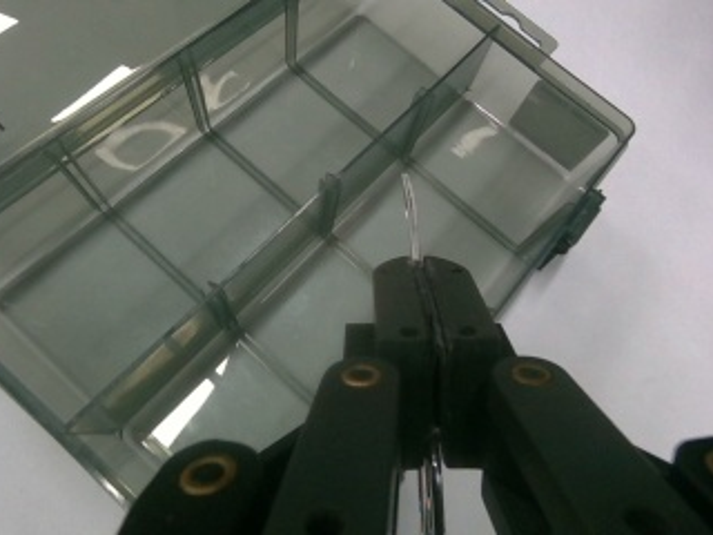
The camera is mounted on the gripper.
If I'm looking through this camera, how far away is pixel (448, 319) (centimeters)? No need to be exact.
8 centimeters

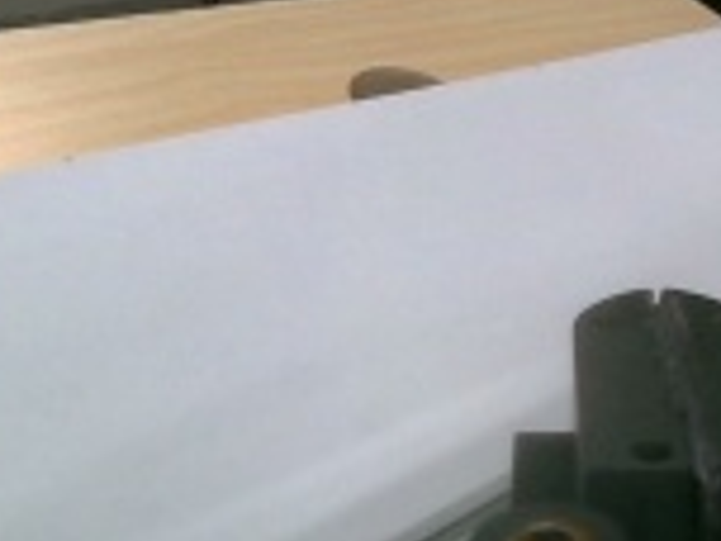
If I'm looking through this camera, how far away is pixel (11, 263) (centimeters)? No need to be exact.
28 centimeters

